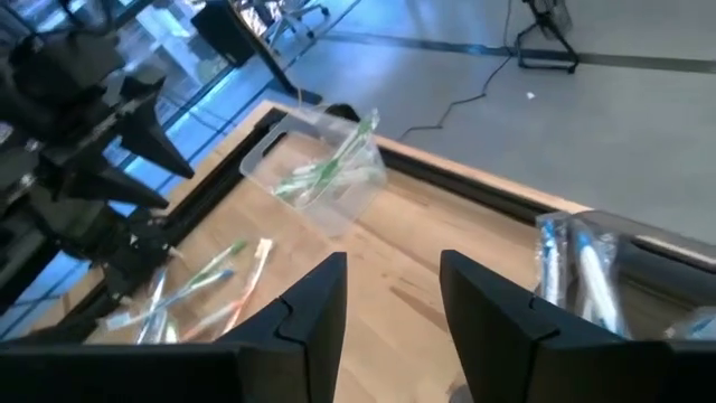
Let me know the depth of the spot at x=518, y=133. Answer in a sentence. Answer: That's 5.2 feet.
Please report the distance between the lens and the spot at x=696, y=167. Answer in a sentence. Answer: The spot at x=696, y=167 sits about 3.9 feet away.
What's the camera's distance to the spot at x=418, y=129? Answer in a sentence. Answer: Its depth is about 6.2 feet.
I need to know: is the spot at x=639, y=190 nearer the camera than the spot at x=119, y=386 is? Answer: no
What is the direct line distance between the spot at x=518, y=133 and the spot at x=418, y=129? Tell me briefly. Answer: Roughly 1.7 feet in a straight line.
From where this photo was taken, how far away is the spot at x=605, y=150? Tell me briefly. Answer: Depth: 4.4 feet.
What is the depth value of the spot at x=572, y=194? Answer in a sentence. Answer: The spot at x=572, y=194 sits about 4.3 feet away.
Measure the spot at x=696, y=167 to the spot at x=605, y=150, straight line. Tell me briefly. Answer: 0.9 feet
